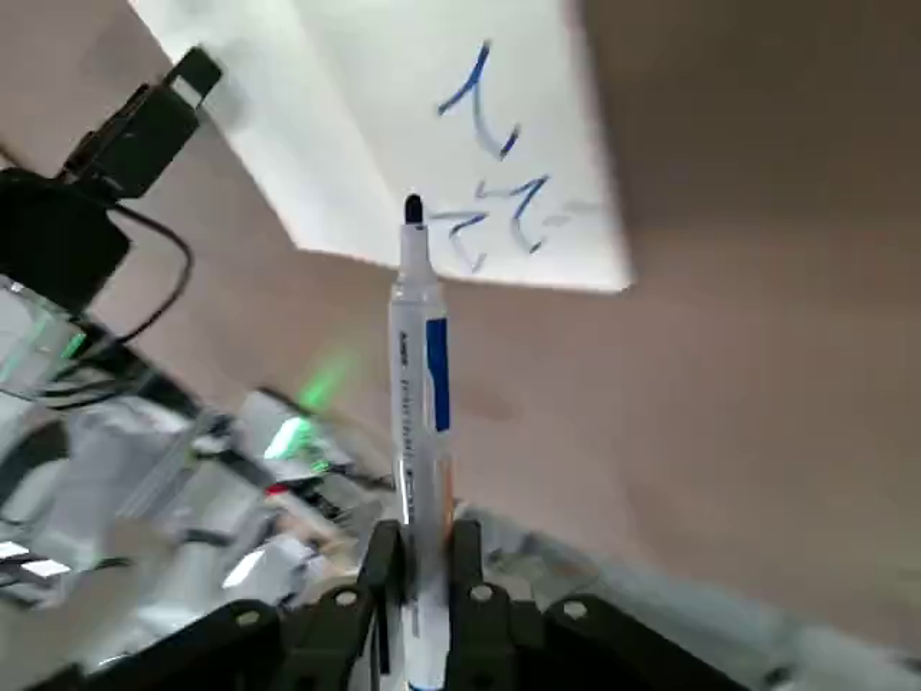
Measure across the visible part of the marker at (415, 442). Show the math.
True size ≈ 1.2 cm
Edge pixels: (396, 443), (445, 441)
Size in the image = √((445 - 396)² + (443 - 441)²) = 49 px
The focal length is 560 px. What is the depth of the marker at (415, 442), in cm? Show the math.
Distance from the camera = focal length · true size / size in the image = 560 · 1.2 / 49 = 13.7 cm
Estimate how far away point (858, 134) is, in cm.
19.9
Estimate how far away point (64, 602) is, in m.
0.774
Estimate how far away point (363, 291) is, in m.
0.499
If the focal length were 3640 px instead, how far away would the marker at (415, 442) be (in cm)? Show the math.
Distance from the camera = focal length · true size / size in the image = 3640 · 1.2 / 49 = 89.1 cm
